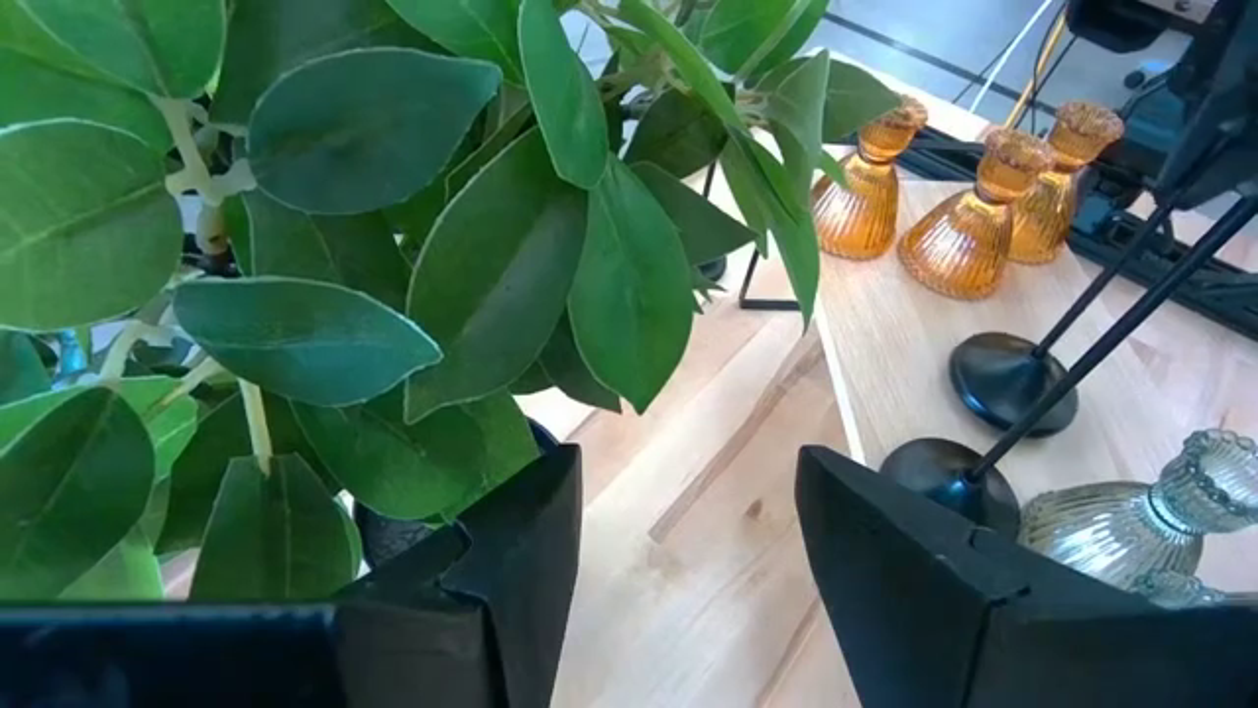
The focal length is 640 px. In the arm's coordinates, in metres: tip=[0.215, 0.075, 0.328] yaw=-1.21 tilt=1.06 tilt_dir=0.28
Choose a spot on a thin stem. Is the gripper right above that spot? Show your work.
Thin stem: at (260, 441)
Going straight down, the gripper lands: below the image
Offset right in the image ~ -0.072 m
Offset up in the image ~ 0.002 m
Image right, in the arm's axes = (cos(yaw), sin(yaw)) = (cos(-1.21), sin(-1.21)) = (0.353, -0.936)
Image up, in the arm's axes = (-sin(yaw), cos(yaw)) = (0.936, 0.353)
Move = offset right * image right + offset up * image up = -0.072 * (0.353, -0.936) + 0.002 * (0.936, 0.353) = (-0.024, 0.068) m
New position = tip + move = (0.215, 0.075) + (-0.024, 0.068) = (0.191, 0.143) m
Distance to move = sqrt((-0.024)**2 + 0.068**2) = 0.072 m
Lined up (within 0.02 m)? 0.072 >= 0.02, so no
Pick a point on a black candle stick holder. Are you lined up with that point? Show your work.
Black candle stick holder: at (932, 465)
Going straight down, the gripper lands: below the image
Offset right in the image ~ 0.162 m
Offset up in the image ~ 0.110 m
Image right, in the arm's axes = (cos(yaw), sin(yaw)) = (cos(-1.21), sin(-1.21)) = (0.353, -0.936)
Image up, in the arm's axes = (-sin(yaw), cos(yaw)) = (0.936, 0.353)
Move = offset right * image right + offset up * image up = 0.162 * (0.353, -0.936) + 0.110 * (0.936, 0.353) = (0.160, -0.113) m
New position = tip + move = (0.215, 0.075) + (0.160, -0.113) = (0.375, -0.038) m
Distance to move = sqrt(0.160**2 + (-0.113)**2) = 0.196 m
Lined up (within 0.02 m)? 0.196 >= 0.02, so no
